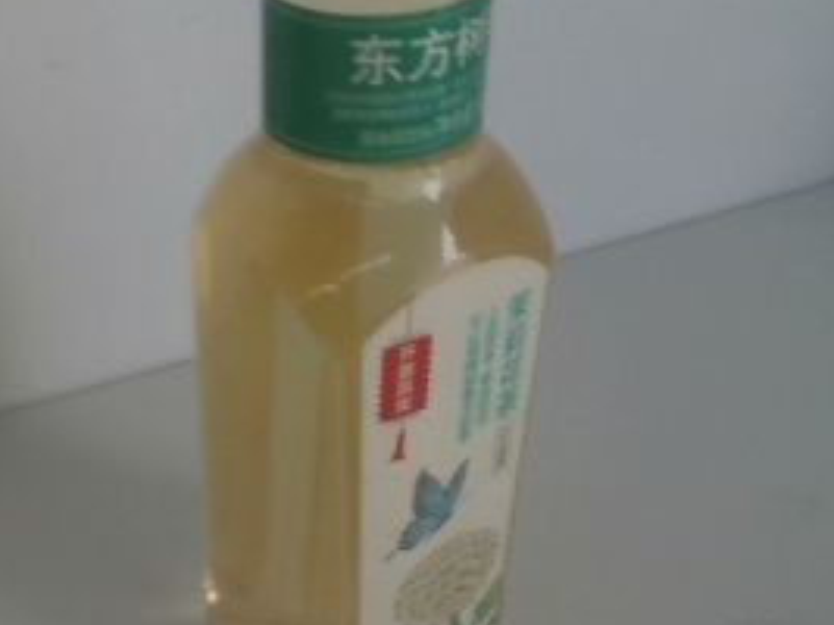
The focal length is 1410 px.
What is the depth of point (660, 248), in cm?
53.9
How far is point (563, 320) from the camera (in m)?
0.502
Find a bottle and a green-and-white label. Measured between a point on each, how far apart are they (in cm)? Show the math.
Bottle: at (370, 229), depth: about 25.5 cm
Green-and-white label: at (376, 73), depth: about 24.0 cm
Gap across the image: about 2.5 cm
Depth gap = 25.5 - 24.0 = 1.5 cm
Straight-line distance = sqrt(gap across the image^2 + depth gap^2) = sqrt(2.5^2 + 1.5^2) = 2.9 cm
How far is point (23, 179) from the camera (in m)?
0.417
